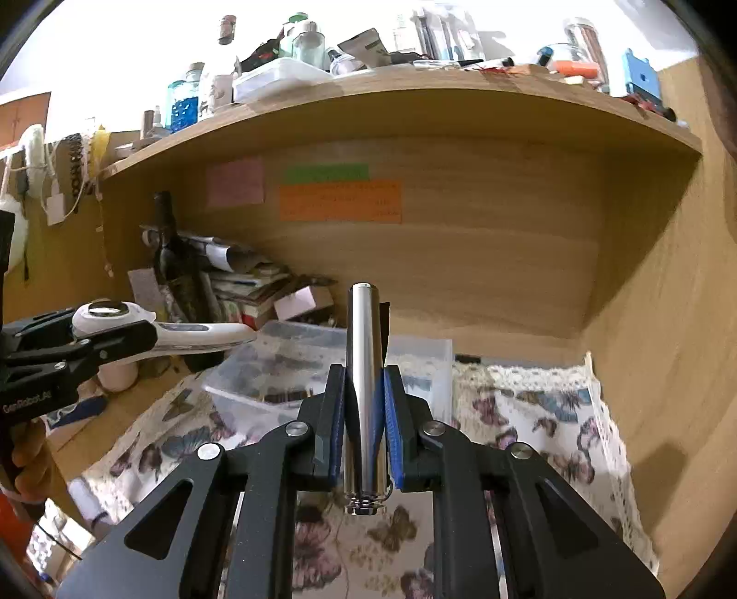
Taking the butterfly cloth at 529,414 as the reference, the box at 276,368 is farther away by 11.6 centimeters.
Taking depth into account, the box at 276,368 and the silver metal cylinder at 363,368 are 33.6 centimeters apart.
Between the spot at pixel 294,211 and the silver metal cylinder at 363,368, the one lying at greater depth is the spot at pixel 294,211.
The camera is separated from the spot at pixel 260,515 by 4.7 centimeters.
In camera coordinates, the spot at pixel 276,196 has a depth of 44.7 centimeters.
